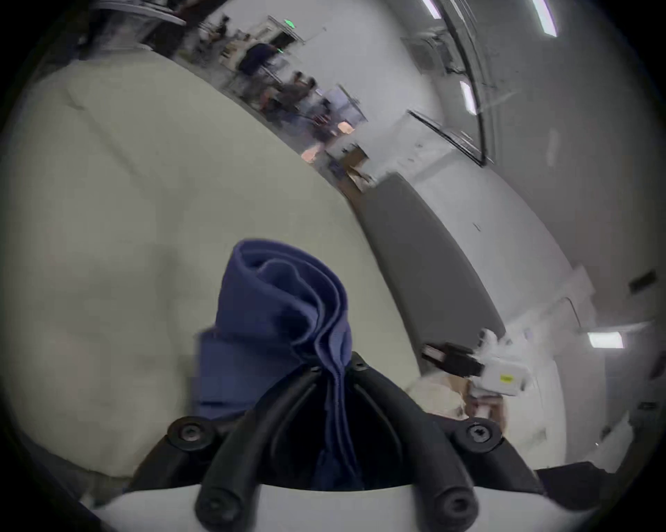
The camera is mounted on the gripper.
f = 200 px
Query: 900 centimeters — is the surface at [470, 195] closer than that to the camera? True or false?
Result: true
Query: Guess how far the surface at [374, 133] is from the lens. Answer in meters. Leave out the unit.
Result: 6.488
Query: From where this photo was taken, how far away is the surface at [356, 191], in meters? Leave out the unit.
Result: 4.594
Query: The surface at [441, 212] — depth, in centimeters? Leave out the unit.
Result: 659.8
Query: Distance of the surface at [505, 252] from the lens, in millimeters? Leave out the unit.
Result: 4835
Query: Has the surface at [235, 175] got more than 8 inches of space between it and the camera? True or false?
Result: true
